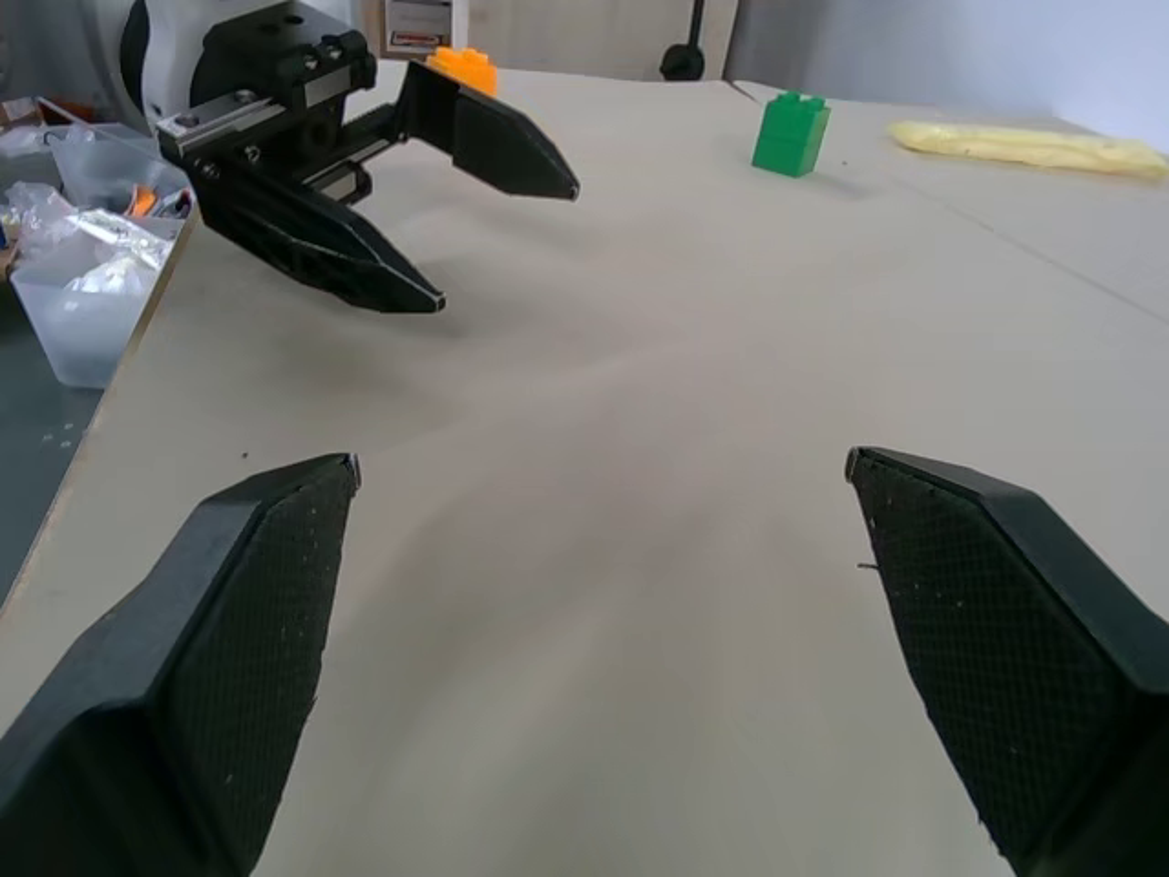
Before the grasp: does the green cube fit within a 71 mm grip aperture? yep
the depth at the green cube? approximately 429 mm
